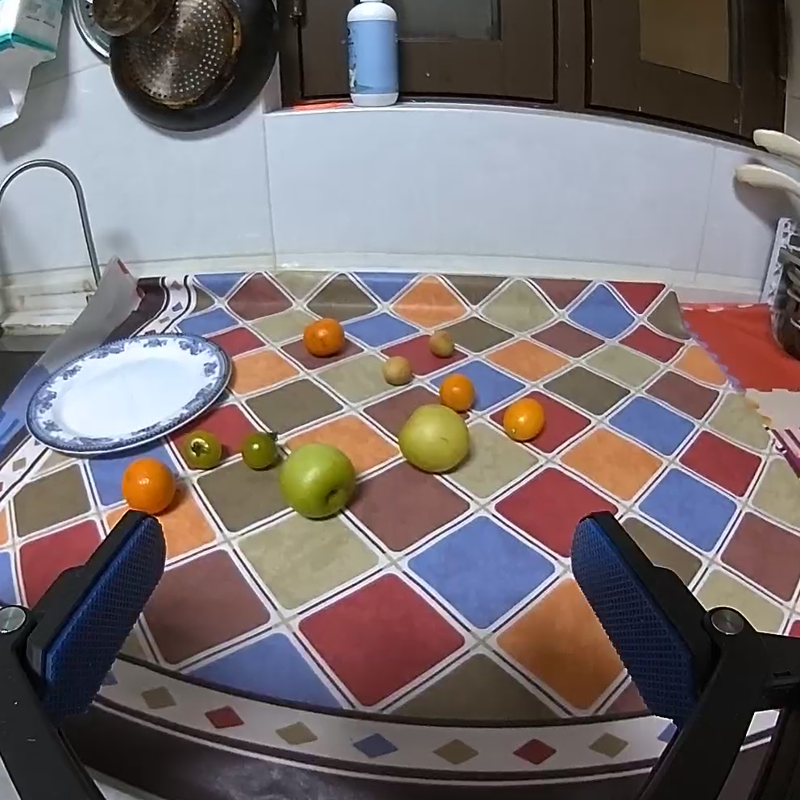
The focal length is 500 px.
If the orange at (x=148, y=486) were nudged slightly to the left in the image, would the gap between it and the green apple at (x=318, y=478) in the photo shrink?
[A] no
[B] yes
A
If a card slides sideways across the lens and the orange at (x=148, y=486) is still visible after the green apple is hidden, which side did the card come from, left or right?
[A] right
[B] left
A
Does the plate at (x=130, y=391) come before or after the image centre in a left-to-right scan?
[A] after
[B] before
B
